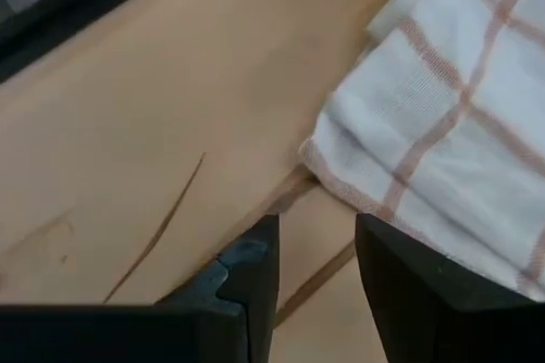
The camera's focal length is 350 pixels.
> Euclidean distance, fingertips → the white towel located at 470,142? (Unit: millimetres)
93 mm
